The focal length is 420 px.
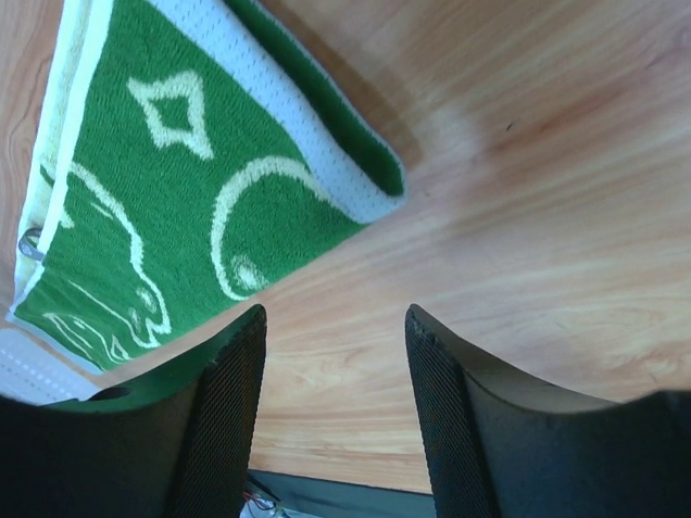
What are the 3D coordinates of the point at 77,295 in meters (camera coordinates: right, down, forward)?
(-0.215, 0.030, 0.331)

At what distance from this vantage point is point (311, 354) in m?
0.260

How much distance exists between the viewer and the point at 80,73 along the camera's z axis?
0.156 m

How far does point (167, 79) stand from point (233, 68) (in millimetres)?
30

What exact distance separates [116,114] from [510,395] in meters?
0.168

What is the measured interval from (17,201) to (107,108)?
0.167 metres

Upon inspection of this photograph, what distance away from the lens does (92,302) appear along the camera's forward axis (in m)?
0.331

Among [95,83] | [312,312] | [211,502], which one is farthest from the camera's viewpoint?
[312,312]

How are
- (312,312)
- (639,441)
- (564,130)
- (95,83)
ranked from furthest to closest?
1. (312,312)
2. (95,83)
3. (564,130)
4. (639,441)

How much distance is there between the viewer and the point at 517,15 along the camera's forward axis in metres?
0.096

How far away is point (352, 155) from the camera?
0.131 metres

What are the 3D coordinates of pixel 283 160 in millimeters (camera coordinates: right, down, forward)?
(-22, -34, 145)

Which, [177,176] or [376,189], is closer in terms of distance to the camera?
[376,189]

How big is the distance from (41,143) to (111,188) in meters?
0.045

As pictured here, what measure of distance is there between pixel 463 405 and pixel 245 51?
10.7 cm

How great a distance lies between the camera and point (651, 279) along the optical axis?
0.132m

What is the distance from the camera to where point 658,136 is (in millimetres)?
103

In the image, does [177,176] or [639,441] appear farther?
[177,176]

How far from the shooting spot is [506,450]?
2.39 inches

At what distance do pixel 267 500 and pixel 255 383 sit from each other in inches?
24.07

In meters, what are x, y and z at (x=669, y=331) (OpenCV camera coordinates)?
(0.110, 0.025, 0.143)

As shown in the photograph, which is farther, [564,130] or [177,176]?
[177,176]

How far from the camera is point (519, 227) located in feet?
0.450
